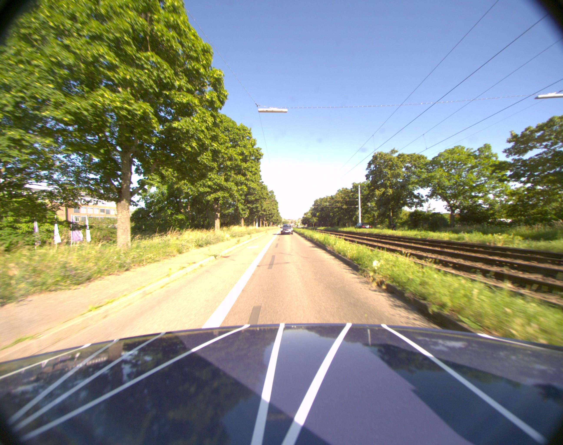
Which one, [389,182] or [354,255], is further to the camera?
[389,182]

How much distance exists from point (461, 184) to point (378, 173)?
11.9 metres

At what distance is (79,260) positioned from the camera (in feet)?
20.9

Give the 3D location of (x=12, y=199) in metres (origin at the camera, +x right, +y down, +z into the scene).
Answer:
(-12.48, -1.16, 9.14)

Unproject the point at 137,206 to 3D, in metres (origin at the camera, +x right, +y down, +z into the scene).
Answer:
(-8.65, -1.05, 11.78)

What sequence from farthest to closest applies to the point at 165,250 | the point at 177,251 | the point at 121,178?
1. the point at 177,251
2. the point at 165,250
3. the point at 121,178

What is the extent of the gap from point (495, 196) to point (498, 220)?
536cm

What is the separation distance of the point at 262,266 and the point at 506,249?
11.0 metres

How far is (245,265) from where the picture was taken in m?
8.09

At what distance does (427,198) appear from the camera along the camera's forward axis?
107ft

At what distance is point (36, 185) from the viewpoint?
30.2ft

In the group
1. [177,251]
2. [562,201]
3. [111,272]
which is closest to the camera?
[111,272]

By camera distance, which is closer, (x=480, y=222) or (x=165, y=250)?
(x=165, y=250)

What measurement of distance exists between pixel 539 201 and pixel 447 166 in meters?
9.28

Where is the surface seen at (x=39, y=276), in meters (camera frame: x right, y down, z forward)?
(-5.97, 1.27, 4.85)

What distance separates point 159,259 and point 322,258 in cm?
689

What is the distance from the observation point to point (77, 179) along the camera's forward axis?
36.1 ft

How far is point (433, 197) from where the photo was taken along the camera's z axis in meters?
33.9

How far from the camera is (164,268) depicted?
24.2 ft

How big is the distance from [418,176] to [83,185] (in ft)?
117

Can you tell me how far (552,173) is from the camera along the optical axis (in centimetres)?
1523

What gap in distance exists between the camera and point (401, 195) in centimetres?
3010
